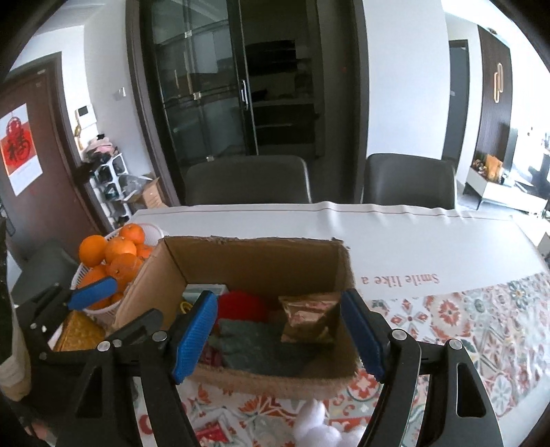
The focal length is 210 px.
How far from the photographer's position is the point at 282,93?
1256 millimetres

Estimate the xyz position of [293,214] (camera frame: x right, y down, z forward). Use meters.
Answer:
(0.038, -0.057, 0.528)

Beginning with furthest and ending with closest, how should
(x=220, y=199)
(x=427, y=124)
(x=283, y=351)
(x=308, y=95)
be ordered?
(x=308, y=95)
(x=427, y=124)
(x=220, y=199)
(x=283, y=351)

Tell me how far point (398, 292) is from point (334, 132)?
1340 mm

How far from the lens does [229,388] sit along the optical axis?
0.213 m

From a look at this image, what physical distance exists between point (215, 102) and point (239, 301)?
4.574 ft

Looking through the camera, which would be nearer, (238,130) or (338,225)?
(338,225)

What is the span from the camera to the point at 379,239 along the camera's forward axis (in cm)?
43.2

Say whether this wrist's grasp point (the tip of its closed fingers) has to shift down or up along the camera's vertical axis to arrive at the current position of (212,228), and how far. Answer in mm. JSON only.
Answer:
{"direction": "up", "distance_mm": 58}

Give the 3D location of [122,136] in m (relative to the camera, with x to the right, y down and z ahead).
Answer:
(-1.255, -0.809, 1.227)

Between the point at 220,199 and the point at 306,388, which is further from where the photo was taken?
the point at 220,199

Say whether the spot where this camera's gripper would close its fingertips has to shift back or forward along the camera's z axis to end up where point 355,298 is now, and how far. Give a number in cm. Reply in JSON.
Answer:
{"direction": "back", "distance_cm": 2.7}

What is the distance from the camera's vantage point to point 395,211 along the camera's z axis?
0.499m

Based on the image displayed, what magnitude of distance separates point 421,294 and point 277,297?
26.3 centimetres

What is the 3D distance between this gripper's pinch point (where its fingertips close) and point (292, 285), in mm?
146

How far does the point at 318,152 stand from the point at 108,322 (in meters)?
1.570

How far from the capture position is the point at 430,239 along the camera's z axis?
0.411 metres

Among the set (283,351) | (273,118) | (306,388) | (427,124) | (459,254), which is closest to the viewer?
(306,388)

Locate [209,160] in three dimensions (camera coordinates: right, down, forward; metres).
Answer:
(-0.516, -0.577, 1.470)

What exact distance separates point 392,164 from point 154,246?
68.1cm

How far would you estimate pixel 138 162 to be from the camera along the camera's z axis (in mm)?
1380

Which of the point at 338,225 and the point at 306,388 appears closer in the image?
the point at 306,388

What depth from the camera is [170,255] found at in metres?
0.270

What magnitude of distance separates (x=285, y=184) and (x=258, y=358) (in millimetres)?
447

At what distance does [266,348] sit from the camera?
22.1cm

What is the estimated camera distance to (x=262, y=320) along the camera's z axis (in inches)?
10.25

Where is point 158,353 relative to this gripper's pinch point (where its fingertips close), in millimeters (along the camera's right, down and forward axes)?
(-47, 9, -66)
